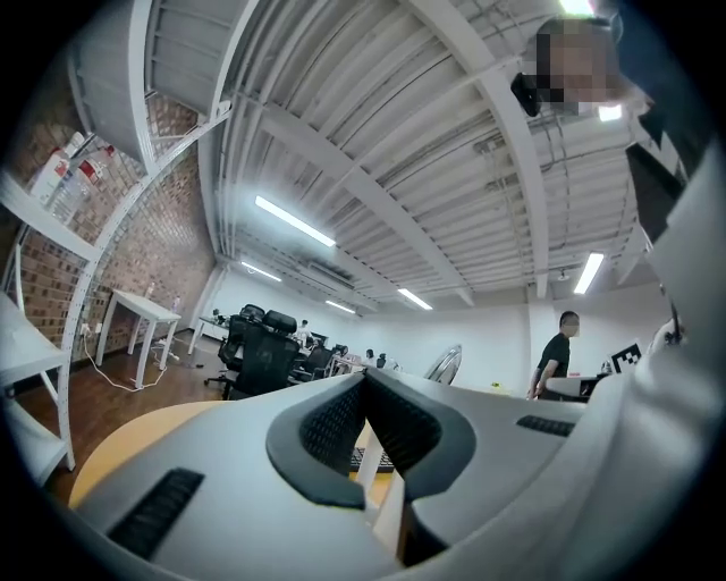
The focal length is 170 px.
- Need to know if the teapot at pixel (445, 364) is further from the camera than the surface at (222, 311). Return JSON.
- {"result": false}
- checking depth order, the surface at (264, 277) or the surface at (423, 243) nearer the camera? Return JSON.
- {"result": "surface at (423, 243)"}
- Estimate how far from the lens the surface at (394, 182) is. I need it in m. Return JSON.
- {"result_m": 1.78}
